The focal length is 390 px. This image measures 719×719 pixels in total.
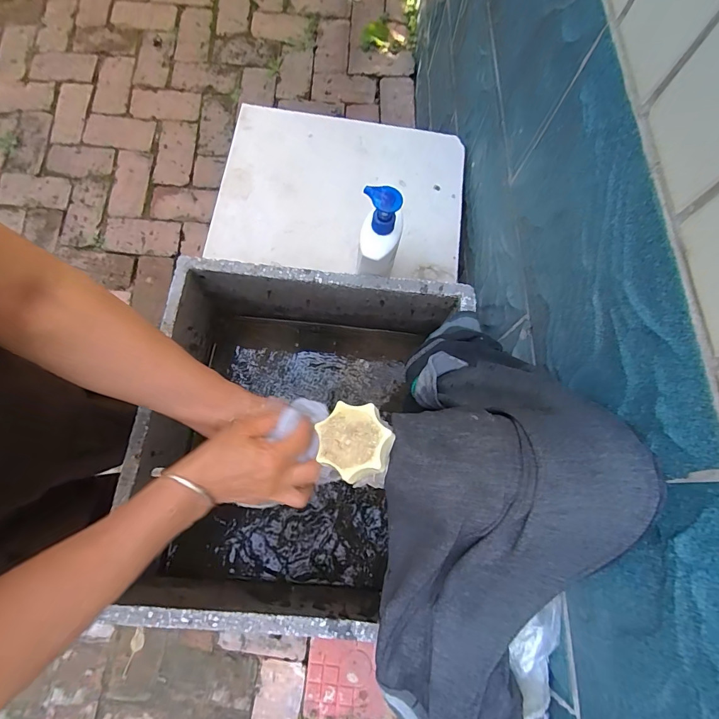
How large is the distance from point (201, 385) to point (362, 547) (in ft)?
1.173

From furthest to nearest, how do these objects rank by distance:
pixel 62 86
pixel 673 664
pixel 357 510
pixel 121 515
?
pixel 62 86, pixel 357 510, pixel 121 515, pixel 673 664

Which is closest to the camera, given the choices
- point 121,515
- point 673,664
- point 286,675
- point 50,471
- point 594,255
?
point 673,664

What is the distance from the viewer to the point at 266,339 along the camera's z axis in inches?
27.15

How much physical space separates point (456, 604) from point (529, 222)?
1.390ft

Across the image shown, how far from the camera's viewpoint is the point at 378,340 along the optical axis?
2.210ft

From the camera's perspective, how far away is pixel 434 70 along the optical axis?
44.72 inches

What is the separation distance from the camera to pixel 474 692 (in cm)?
34.8

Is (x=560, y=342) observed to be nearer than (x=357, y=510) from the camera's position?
Yes

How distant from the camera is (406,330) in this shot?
2.246 feet

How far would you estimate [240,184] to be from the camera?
0.687 m

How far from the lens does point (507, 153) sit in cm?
56.0

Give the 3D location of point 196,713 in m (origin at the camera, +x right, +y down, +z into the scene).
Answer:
(-0.403, 0.874, 0.958)

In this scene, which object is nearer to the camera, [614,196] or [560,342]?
[614,196]

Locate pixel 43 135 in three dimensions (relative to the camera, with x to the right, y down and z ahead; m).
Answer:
(-1.053, -0.747, 1.296)

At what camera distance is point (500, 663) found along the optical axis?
35.0 cm

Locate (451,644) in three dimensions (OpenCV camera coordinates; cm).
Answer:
(8.5, 26.4, 36.0)

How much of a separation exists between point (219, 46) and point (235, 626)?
1724 mm

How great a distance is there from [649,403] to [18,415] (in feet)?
1.919

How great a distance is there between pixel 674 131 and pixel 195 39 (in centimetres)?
163.8

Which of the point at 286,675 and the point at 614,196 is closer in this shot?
the point at 614,196

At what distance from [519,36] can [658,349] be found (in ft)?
1.741

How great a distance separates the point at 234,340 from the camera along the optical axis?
0.682 m
